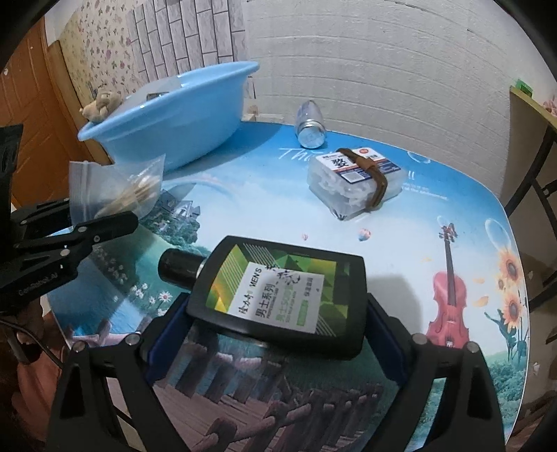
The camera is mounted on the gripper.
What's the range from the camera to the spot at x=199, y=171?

About 21.5 centimetres

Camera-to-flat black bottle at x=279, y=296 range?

About 9.7 centimetres

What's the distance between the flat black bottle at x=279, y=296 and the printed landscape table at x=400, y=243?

About 10.5 centimetres

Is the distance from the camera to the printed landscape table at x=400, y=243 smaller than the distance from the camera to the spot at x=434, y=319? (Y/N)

N

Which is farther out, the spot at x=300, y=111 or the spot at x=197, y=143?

The spot at x=300, y=111

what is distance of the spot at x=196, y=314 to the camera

About 9.3 centimetres

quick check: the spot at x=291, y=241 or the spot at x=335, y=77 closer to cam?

The spot at x=291, y=241

